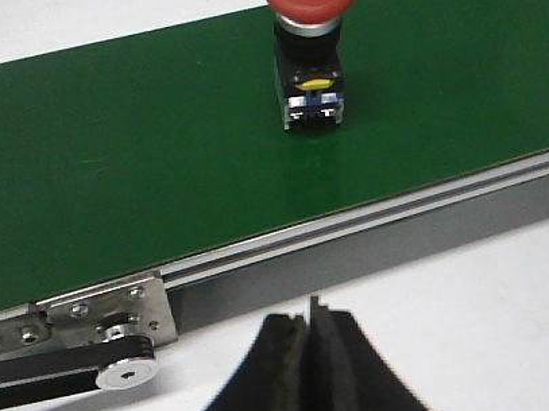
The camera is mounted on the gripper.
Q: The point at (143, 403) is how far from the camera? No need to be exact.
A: 33 centimeters.
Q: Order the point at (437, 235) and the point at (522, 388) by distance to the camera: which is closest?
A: The point at (522, 388).
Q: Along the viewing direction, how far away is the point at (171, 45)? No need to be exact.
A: 37 centimeters.
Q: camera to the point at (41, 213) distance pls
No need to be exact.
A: 31 centimeters.
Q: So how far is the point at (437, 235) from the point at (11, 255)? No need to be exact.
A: 22 centimeters.
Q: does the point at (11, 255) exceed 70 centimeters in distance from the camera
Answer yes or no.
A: No.
